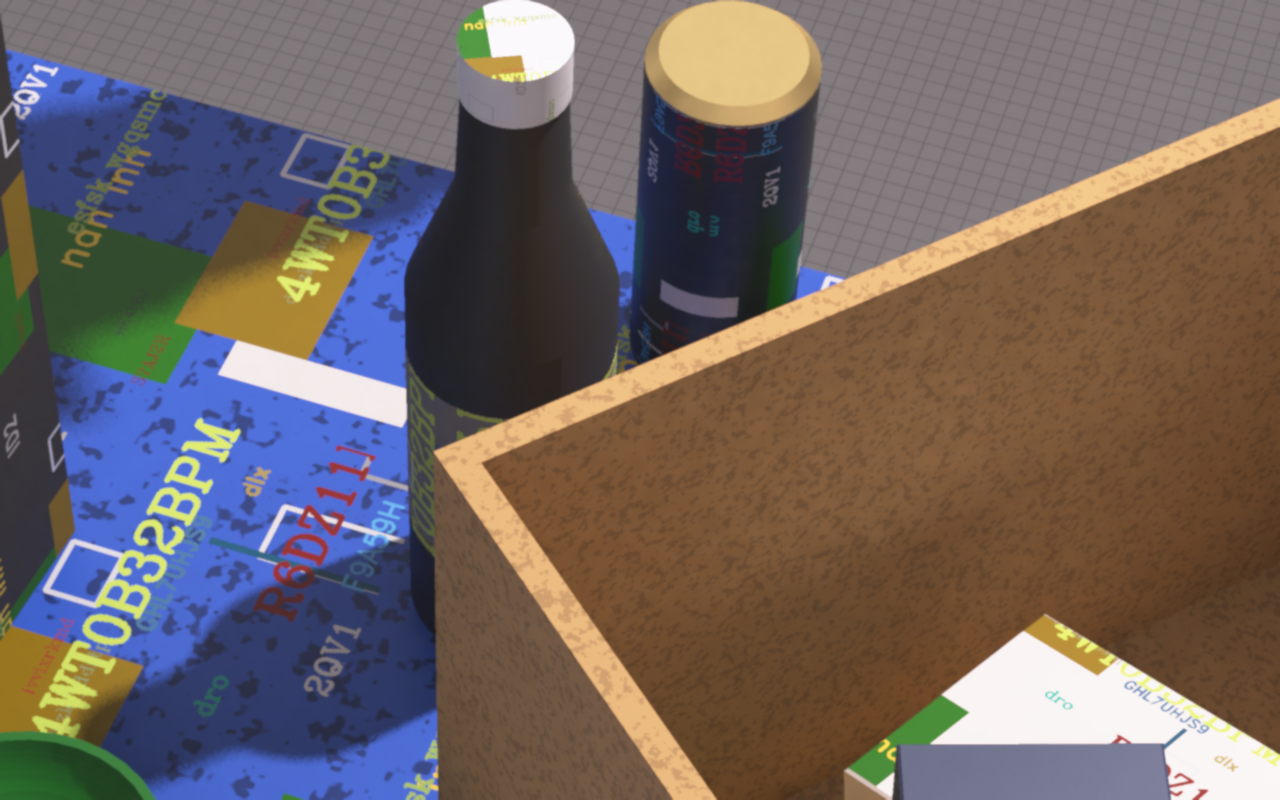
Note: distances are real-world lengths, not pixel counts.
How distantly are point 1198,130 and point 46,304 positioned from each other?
44.16 inches

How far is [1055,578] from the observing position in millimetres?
982

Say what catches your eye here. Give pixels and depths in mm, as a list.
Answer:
- can (720,172): 1006 mm

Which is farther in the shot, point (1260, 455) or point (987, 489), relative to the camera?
point (1260, 455)

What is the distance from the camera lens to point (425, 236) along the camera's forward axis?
3.028ft

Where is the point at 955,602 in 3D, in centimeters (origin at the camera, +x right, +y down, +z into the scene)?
(9.0, 5.8, 96.0)

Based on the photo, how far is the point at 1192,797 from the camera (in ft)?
2.79

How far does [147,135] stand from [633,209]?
87.7cm

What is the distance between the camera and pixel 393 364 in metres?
1.10

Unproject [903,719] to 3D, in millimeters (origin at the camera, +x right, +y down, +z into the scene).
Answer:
(78, 94, 994)

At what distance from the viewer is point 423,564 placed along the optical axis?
3.303 feet

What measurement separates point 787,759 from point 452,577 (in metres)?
0.19

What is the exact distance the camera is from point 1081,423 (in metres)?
0.93

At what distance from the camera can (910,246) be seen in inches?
79.11

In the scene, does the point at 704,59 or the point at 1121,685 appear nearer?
the point at 1121,685

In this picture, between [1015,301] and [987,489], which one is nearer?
[1015,301]

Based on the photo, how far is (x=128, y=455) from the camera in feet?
3.50
